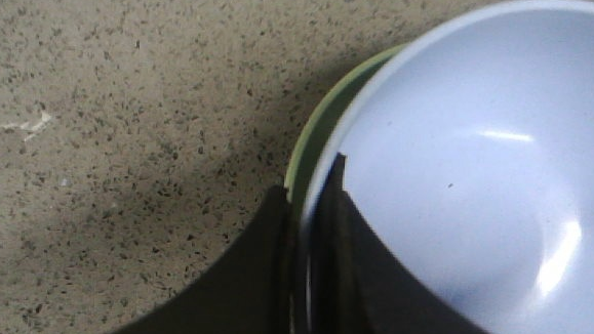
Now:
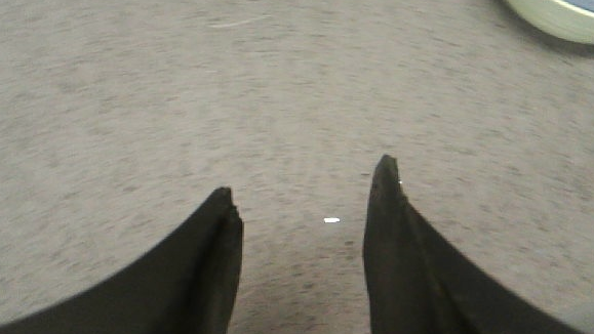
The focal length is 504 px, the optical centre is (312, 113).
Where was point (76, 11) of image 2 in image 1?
out of view
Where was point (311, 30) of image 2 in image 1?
out of view
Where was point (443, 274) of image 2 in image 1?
on the gripper
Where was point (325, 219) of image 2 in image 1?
out of view
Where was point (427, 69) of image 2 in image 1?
out of view
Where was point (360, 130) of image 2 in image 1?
out of view
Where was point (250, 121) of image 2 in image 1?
out of view
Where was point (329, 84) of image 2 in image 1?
out of view
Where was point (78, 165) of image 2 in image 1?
out of view
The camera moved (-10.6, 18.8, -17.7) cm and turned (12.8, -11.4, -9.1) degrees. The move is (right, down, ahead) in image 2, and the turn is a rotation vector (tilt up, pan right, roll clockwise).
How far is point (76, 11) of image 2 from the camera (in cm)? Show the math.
In image 1: out of view, so can't triangulate
Depth ≈ 34.7 cm
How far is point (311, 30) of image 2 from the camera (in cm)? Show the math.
In image 1: out of view, so can't triangulate
Depth ≈ 34.3 cm
